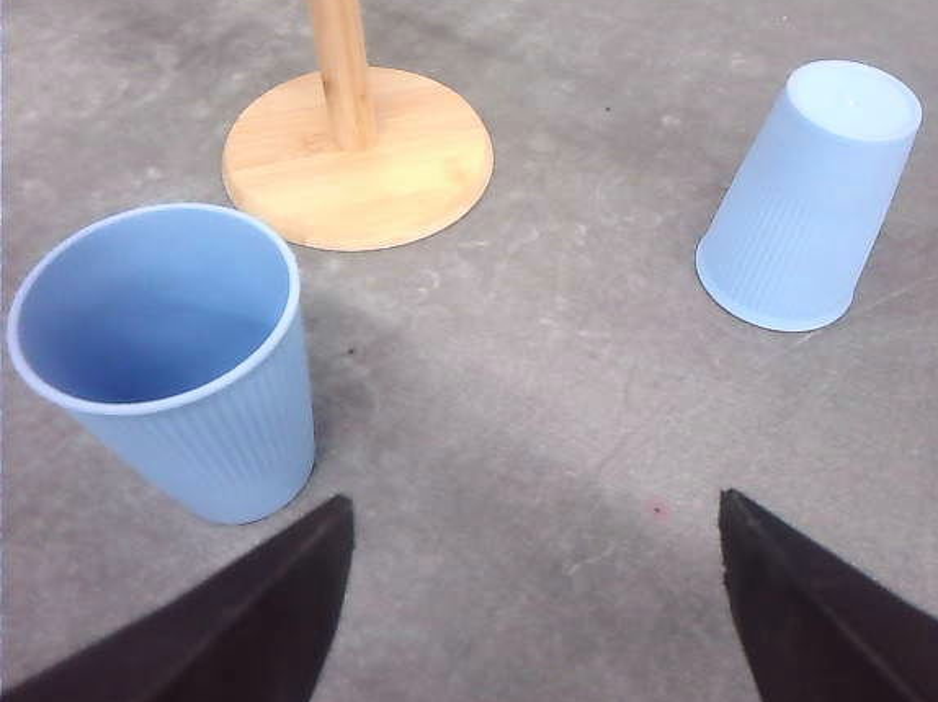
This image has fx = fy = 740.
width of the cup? Approx. 10.9 centimeters.
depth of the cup Approx. 28.6 centimeters.
